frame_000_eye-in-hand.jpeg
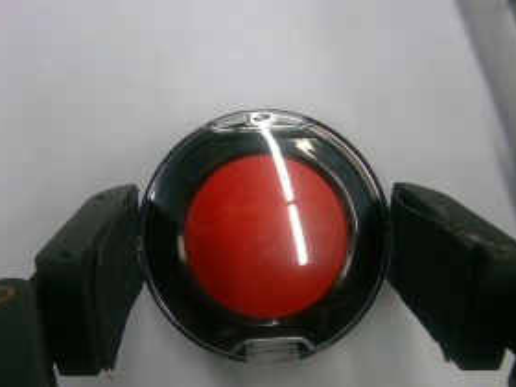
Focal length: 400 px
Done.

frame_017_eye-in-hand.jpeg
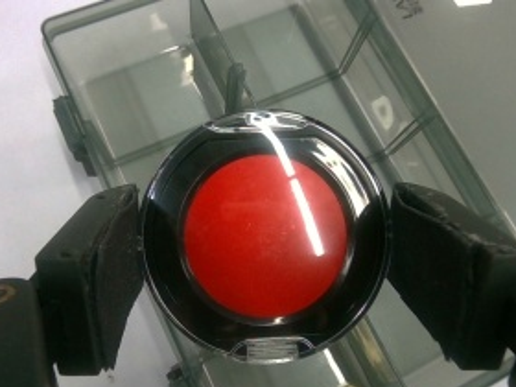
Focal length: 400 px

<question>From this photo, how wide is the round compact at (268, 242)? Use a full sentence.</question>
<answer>The real-world width of the round compact at (268, 242) is close to 5.5cm.</answer>
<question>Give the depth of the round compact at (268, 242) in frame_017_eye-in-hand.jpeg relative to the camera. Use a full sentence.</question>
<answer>Seen from the camera, the round compact at (268, 242) in frame_017_eye-in-hand.jpeg lies at a depth of 8.4cm.</answer>
